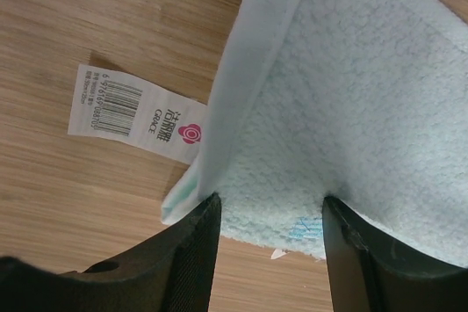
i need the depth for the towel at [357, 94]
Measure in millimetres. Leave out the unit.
114
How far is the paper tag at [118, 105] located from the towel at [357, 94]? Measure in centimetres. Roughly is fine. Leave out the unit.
8
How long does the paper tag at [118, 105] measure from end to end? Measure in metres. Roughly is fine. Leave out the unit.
0.04
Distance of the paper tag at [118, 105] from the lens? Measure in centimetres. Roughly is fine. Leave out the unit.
12
